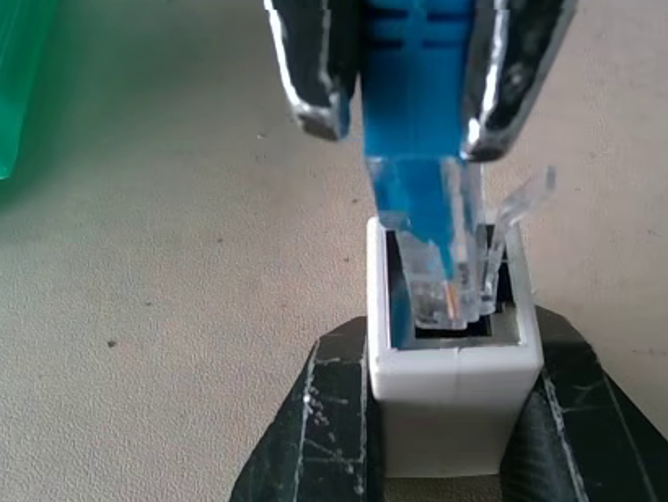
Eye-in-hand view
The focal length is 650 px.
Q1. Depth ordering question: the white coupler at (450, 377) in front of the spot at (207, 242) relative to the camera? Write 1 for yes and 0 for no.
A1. 1

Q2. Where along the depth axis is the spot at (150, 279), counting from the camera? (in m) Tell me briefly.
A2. Looks like 0.109 metres.

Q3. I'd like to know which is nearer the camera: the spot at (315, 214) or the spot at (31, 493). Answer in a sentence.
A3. The spot at (31, 493) is in front.

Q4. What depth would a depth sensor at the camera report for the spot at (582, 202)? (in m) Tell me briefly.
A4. Roughly 0.105 metres.

